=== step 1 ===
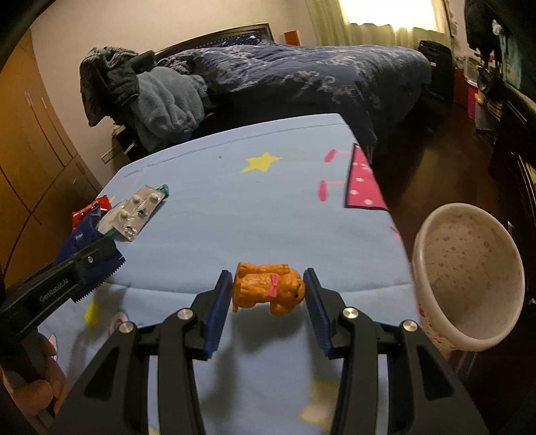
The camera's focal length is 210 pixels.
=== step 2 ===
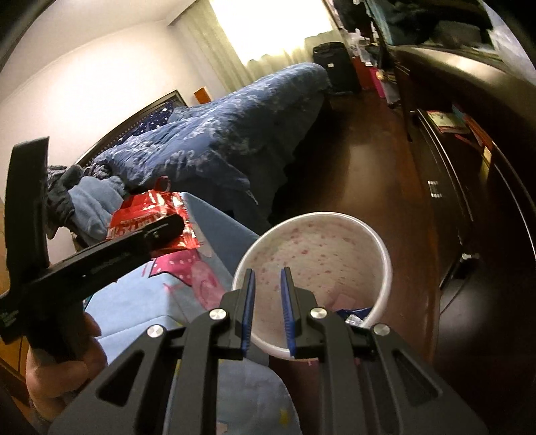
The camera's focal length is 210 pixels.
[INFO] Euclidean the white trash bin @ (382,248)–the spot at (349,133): 1.429 m
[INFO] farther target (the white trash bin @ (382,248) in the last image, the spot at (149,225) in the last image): the white trash bin @ (382,248) in the last image
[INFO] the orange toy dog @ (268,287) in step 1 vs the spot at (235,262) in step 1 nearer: the orange toy dog @ (268,287) in step 1
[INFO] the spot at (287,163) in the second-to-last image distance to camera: 0.238 m
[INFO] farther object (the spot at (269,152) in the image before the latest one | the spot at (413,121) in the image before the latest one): the spot at (413,121) in the image before the latest one
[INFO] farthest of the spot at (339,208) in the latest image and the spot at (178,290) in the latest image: the spot at (339,208) in the latest image
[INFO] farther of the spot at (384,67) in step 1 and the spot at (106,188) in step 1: the spot at (384,67) in step 1
